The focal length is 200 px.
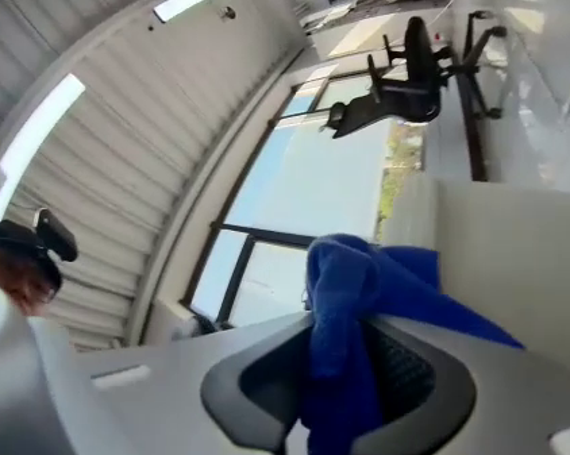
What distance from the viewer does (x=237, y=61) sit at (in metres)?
2.489

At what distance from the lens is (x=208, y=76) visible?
2.264 meters

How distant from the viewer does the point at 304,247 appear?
1.624 m

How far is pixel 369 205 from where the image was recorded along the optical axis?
154.7 cm

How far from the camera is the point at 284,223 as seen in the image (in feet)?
6.645

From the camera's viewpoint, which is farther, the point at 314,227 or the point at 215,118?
the point at 215,118

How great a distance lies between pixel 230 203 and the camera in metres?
2.573

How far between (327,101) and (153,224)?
263.8 cm

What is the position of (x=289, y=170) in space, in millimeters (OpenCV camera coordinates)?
(40, -657, 2352)

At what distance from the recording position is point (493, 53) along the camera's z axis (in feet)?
1.515

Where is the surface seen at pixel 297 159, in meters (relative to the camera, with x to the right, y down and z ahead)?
(0.131, -0.797, 2.361)

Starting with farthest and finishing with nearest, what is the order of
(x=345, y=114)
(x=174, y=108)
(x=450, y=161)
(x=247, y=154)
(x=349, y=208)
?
(x=247, y=154), (x=174, y=108), (x=349, y=208), (x=345, y=114), (x=450, y=161)

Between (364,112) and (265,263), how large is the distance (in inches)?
58.48

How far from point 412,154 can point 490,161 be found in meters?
0.768

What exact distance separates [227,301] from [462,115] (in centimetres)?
257.0

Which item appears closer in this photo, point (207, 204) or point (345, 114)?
point (345, 114)

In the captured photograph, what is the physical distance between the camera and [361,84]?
2.318m

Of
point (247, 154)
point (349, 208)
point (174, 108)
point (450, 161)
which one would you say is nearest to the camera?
point (450, 161)

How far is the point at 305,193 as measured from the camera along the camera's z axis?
2.032 metres

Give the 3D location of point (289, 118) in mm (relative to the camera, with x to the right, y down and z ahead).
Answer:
(9, -1602, 2819)

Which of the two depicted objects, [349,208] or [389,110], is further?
[349,208]

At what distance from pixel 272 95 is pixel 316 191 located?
187.9cm

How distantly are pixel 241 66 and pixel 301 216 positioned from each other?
2.449 metres
